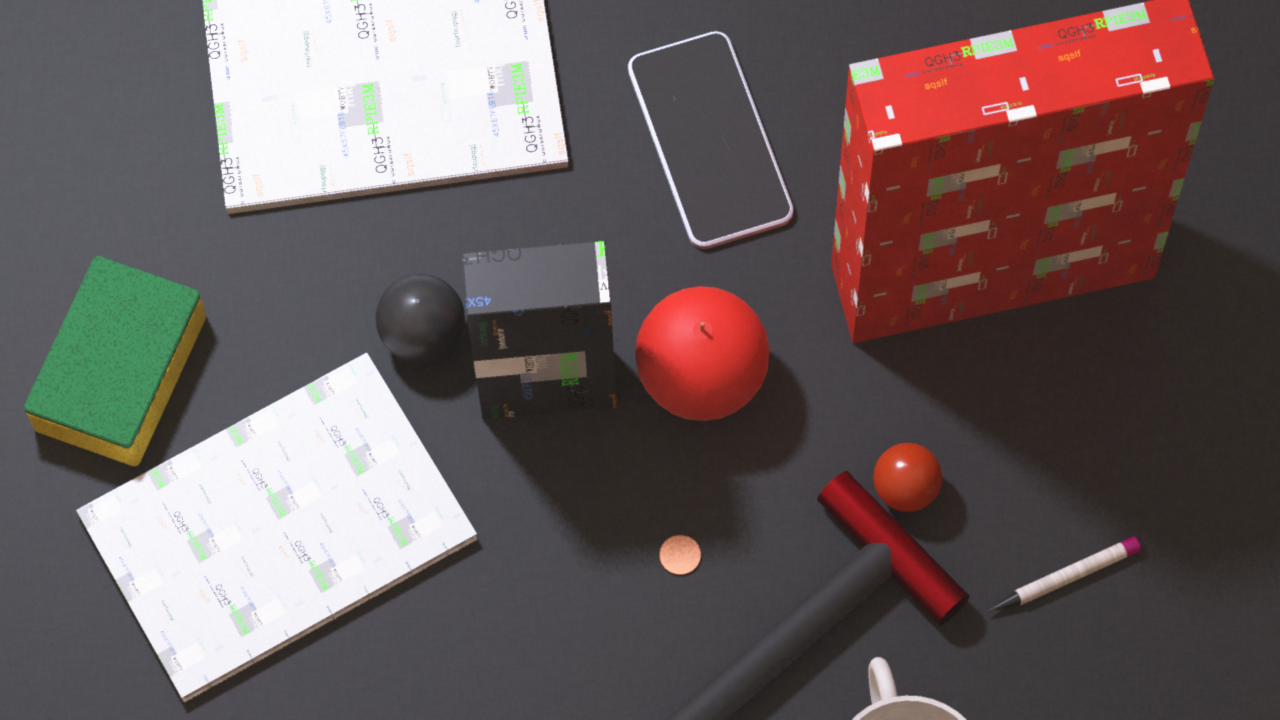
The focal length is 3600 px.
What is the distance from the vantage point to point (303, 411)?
7.468 feet

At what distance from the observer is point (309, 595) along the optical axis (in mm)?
2230

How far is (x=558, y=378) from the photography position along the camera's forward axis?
2.231 meters

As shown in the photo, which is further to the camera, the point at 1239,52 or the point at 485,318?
the point at 1239,52

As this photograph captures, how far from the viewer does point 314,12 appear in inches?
93.86

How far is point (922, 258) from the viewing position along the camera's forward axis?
2.196 m

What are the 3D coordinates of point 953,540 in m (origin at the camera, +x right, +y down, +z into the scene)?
(0.196, 0.113, 2.250)

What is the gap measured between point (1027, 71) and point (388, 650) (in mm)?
540

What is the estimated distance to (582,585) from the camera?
7.355 feet

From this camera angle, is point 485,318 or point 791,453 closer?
point 485,318

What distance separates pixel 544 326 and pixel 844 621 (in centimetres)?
27.1

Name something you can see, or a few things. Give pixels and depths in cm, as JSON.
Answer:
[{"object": "coin", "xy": [680, 555], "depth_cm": 224.6}, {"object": "book", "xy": [378, 96], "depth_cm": 236.0}]

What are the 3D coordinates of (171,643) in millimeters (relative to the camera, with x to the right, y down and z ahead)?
(-289, 175, 2220)

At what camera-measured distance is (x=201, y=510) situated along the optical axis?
2.252 m

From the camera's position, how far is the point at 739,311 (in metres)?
2.235

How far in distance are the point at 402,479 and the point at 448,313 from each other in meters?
0.108

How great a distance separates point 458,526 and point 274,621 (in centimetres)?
12.8
